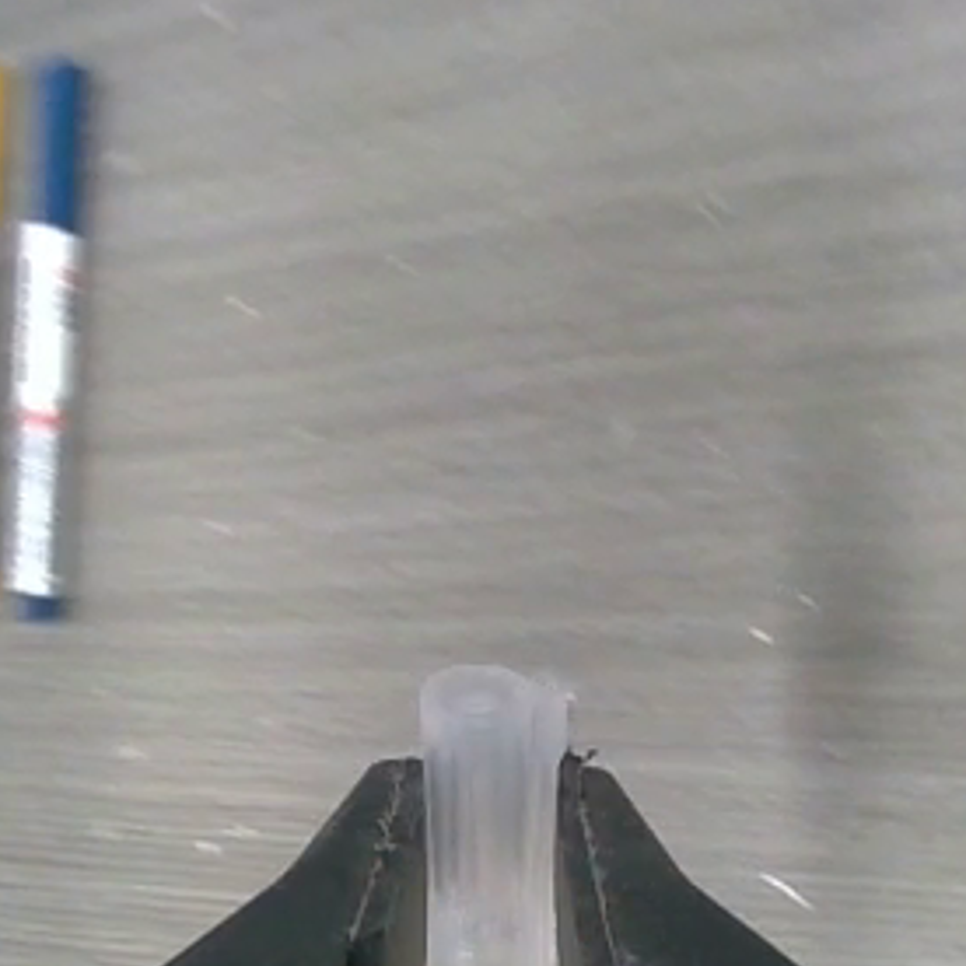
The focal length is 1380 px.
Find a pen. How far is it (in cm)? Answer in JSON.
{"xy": [50, 246], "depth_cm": 34.4}
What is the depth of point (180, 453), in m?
0.338
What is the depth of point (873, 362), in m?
0.261
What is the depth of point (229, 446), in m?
0.331
